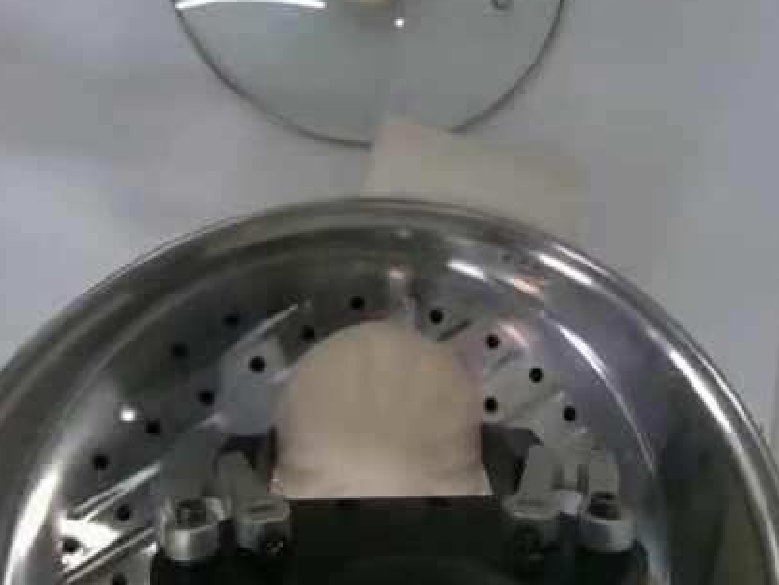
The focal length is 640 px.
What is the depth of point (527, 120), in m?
0.449
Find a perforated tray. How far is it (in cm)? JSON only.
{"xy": [129, 445], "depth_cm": 27.0}
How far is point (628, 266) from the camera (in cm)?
45.0
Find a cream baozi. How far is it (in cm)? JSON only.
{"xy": [376, 401], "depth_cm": 22.7}
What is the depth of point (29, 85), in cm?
41.2
